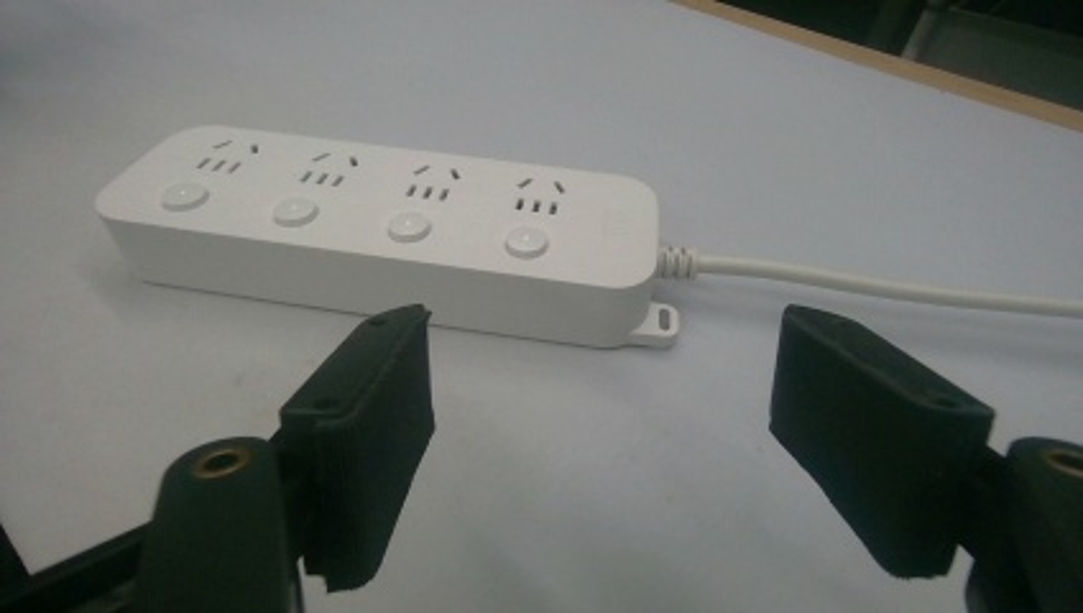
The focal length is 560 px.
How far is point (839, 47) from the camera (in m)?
0.435
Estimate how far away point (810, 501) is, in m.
0.168
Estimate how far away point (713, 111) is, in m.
0.343
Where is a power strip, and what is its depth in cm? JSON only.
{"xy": [312, 223], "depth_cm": 19.7}
